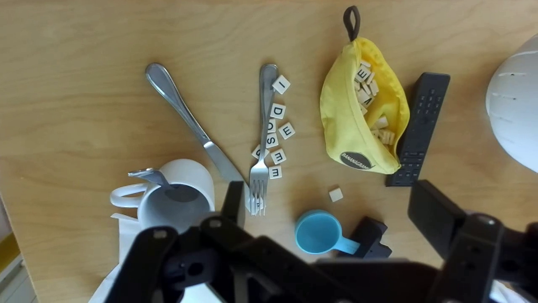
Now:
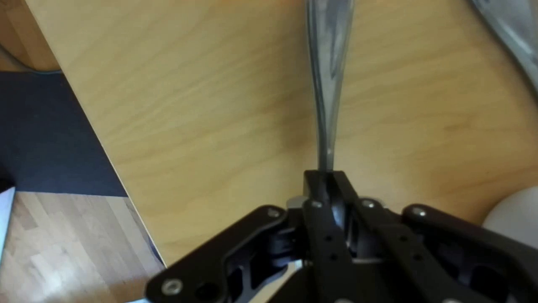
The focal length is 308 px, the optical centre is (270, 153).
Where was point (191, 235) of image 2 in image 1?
[9, 154]
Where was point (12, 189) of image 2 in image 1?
out of view
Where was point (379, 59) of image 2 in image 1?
[115, 91]
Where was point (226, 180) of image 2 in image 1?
[34, 129]
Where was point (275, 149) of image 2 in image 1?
[62, 119]
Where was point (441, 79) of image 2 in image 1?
[143, 105]
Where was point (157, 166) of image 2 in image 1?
out of view
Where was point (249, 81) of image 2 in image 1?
[52, 85]
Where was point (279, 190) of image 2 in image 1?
[63, 140]
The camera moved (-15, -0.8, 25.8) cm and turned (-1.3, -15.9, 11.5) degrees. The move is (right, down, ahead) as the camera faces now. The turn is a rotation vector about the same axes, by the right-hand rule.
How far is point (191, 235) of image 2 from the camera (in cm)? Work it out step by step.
Match in image 1: (9, 154)
Lens distortion: small
Without the rotation = (9, 154) rotated by (1.3, 15.9, -11.5) degrees = (134, 183)
Shift in x = 134 - 191 = -57 px
Pixels from centre = 134 - 270 = -136 px
Depth = (focal length * move right - pixels from centre * move ahead) / shift = (308 * (-15) - (-136) * 25.8) / (-57) = (-4620 - (-3508.8)) / (-57) = -1111.2 / (-57) = 19.5 cm
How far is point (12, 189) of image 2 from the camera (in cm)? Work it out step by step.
Match in image 1: out of view, so can't triangulate
Depth by eye ~ 102.6 cm
